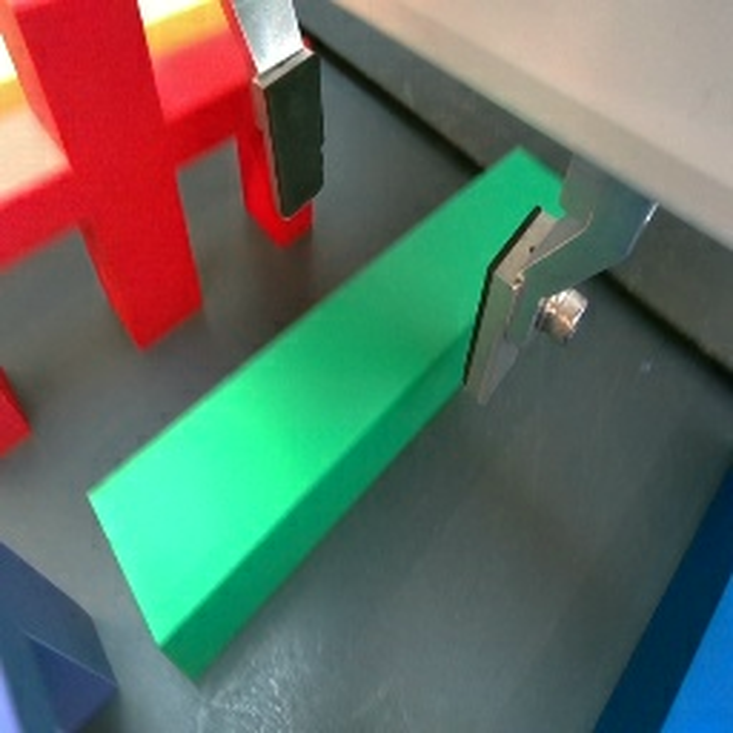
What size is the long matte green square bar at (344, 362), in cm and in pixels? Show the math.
True span ≈ 19.8 cm
Opposite edges: (135, 595), (530, 157)
Span in pixels = √((530 - 135)² + (595 - 157)²) = 590 px
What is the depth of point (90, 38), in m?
0.12
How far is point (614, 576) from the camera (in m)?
0.15
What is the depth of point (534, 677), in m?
0.14
